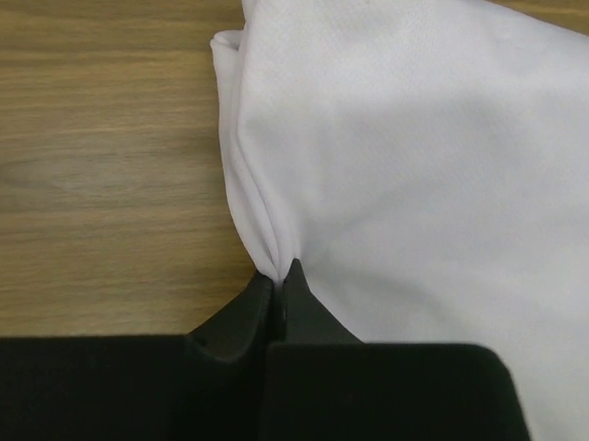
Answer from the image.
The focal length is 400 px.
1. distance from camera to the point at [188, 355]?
approximately 3.9 cm
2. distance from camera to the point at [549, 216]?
approximately 14.7 cm
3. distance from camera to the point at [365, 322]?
approximately 14.7 cm
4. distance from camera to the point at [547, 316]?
approximately 15.3 cm
